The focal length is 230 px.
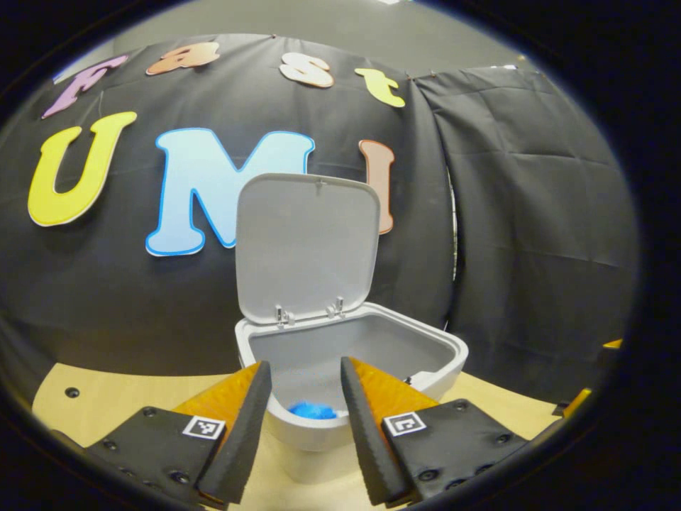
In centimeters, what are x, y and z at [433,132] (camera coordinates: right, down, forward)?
(47.3, -65.4, 86.8)

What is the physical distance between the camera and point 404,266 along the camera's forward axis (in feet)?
2.54

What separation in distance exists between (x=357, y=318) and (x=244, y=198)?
25.0cm

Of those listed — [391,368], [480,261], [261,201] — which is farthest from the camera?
[480,261]

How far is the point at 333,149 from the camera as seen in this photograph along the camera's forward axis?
1.913 ft

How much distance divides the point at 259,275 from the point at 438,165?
96.0 centimetres

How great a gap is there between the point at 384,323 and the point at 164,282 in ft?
1.47

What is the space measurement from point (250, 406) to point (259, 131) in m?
0.60

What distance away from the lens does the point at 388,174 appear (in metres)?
0.70

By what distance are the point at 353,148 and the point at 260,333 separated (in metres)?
0.62

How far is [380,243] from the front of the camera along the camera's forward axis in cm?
70.0

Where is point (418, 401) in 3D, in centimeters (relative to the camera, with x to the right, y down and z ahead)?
(4.2, 7.8, 8.4)

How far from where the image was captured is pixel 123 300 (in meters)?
0.32

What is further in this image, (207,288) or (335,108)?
(335,108)

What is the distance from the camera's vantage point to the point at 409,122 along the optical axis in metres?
0.77

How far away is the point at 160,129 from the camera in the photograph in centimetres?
32.4

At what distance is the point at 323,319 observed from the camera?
0.32 m

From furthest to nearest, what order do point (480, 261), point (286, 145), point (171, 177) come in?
1. point (480, 261)
2. point (286, 145)
3. point (171, 177)

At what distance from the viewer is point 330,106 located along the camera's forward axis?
1.852ft

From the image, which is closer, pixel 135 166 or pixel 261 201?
pixel 261 201

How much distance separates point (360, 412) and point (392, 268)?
0.68 meters

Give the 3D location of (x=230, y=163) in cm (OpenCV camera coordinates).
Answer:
(-24.0, -24.2, 43.2)

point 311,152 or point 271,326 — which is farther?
point 311,152
